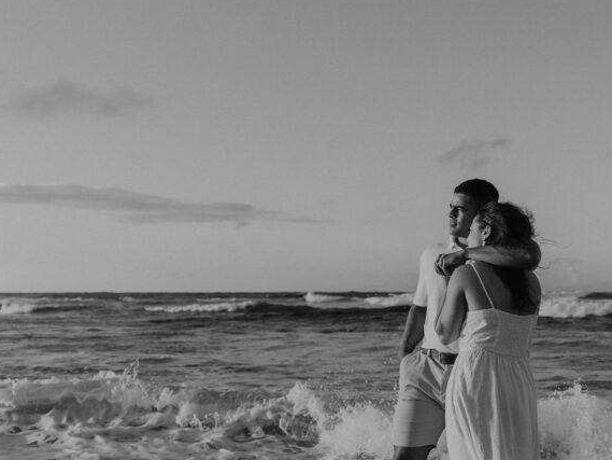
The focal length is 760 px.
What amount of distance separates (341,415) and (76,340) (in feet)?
43.8

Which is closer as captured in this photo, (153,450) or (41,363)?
(153,450)

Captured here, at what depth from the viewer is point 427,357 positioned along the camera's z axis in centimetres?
413

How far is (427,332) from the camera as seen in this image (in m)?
4.11

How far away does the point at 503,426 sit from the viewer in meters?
3.62

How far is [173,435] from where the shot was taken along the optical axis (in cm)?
857

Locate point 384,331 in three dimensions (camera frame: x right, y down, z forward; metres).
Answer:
(2.38, 3.08, 22.83)

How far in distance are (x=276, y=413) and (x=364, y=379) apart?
10.4 feet

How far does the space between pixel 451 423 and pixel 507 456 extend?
1.03ft

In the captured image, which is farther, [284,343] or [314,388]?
[284,343]

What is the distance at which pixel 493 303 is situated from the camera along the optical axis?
12.0 feet

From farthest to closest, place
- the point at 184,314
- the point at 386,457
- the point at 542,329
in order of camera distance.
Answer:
the point at 184,314 > the point at 542,329 > the point at 386,457

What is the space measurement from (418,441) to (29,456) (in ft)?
16.2

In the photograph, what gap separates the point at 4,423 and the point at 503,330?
763cm

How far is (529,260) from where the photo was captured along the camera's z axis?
360 cm

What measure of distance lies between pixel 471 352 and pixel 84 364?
12458mm

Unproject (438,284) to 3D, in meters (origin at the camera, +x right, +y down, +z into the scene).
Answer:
(0.69, 0.29, 3.97)

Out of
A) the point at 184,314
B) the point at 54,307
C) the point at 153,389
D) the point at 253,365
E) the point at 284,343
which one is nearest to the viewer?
the point at 153,389

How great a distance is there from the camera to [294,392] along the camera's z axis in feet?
31.3

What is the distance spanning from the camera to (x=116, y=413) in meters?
9.71

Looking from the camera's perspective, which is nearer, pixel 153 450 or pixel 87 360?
pixel 153 450

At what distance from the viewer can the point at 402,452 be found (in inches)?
163

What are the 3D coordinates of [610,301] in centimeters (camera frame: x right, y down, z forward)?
(1363, 320, 3385)
